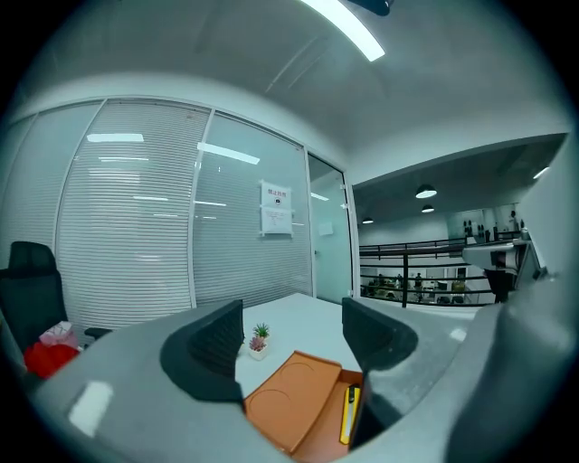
Prompt: Does pixel column 320, row 114 sit beyond the 430 cm mark from the camera?
Response: no

Prompt: Do you think pixel column 245, row 316 or pixel column 215, row 182 is closer to the camera?
Response: pixel column 245, row 316

Prompt: Would you say pixel column 263, row 144 or pixel column 204, row 187 is farther from the camera?
Response: pixel column 263, row 144

Prompt: Say which is nearer to the lens: pixel column 297, row 301 or pixel column 297, row 146.
Response: pixel column 297, row 301

Prompt: I'm wondering how far pixel column 215, row 182 is from pixel column 245, row 316. A rough figure will do.
Response: approximately 90 cm

